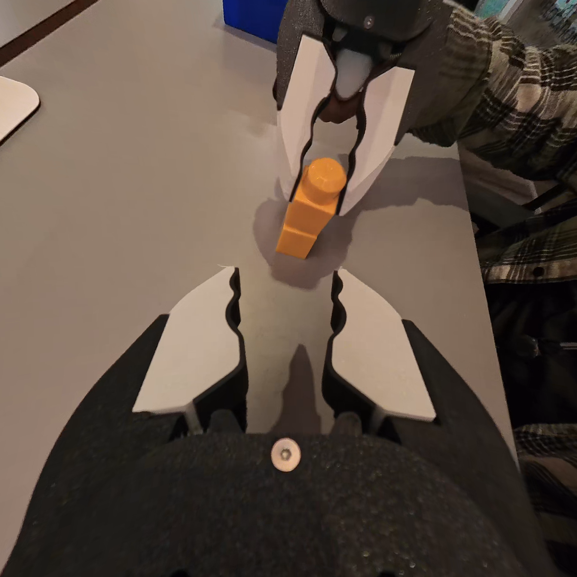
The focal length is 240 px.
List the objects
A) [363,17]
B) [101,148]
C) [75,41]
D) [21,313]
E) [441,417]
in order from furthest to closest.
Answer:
[75,41] → [101,148] → [21,313] → [363,17] → [441,417]

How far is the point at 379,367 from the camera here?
7.3 centimetres

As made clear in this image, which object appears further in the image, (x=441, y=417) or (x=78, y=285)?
(x=78, y=285)

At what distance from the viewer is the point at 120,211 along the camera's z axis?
222 millimetres

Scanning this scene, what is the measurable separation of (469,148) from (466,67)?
4.58 inches

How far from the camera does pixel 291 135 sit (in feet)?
0.522

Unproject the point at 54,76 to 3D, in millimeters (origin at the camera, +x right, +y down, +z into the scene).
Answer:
(-258, -234, 268)

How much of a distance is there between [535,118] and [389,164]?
5.76 inches

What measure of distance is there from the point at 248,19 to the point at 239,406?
1.806 feet

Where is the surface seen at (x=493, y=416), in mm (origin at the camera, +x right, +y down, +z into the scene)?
(189, 118, 223)

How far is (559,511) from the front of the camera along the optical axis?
0.254 metres

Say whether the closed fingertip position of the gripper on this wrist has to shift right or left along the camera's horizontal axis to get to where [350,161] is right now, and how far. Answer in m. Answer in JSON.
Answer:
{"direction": "right", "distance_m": 0.045}

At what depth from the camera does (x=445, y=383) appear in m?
0.069

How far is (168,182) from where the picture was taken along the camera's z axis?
0.246m

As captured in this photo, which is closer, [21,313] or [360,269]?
[21,313]

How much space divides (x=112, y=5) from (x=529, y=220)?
0.674 m

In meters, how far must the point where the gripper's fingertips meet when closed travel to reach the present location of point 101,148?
0.250

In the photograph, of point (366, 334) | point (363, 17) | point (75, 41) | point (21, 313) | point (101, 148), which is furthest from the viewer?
point (75, 41)

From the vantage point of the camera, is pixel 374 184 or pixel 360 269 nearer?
pixel 360 269

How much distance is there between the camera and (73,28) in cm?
30.6

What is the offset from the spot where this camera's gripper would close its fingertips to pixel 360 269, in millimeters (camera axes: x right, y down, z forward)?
(78, -10, 114)

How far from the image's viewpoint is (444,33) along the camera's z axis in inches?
5.58

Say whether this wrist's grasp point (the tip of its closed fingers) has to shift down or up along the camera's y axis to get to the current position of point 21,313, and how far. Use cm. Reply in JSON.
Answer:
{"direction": "down", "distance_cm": 2.8}

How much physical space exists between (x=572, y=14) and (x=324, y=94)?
13.257ft

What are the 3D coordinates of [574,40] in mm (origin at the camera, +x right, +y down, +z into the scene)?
(2521, -2183, 2132)

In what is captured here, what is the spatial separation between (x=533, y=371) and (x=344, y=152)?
34.5cm

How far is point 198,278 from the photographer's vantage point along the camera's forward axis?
0.700 feet
